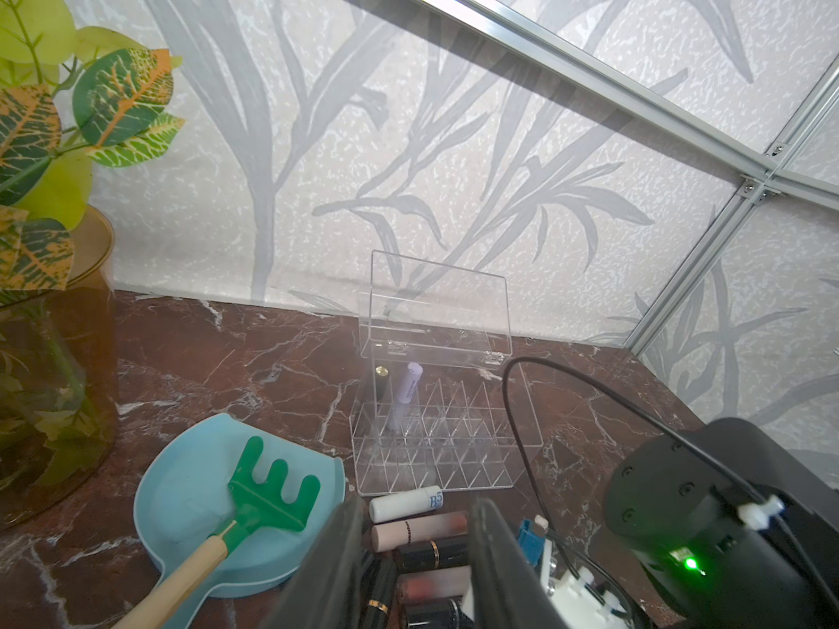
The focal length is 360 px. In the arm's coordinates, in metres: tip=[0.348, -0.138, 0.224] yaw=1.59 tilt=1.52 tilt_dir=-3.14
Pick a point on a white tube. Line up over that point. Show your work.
White tube: at (405, 505)
Spot straight below the gripper: below the image
Offset right in the image ≈ 0.057 m
Offset up in the image ≈ 0.140 m
Image right, in the arm's axes = (cos(yaw), sin(yaw)) = (cos(1.59), sin(1.59)) = (-0.019, 1.000)
Image up, in the arm's axes = (-sin(yaw), cos(yaw)) = (-1.000, -0.019)
Move = offset right × image right + offset up × image up = 0.057 × (-0.019, 1.000) + 0.140 × (-1.000, -0.019) = (-0.141, 0.054) m
Goal = tip + move = (0.348, -0.138) + (-0.141, 0.054) = (0.207, -0.084) m
Distance to move = √((-0.141)² + 0.054²) = 0.151 m
Lined up before moving (within 0.02 m)? 0.151 ≥ 0.02, so no
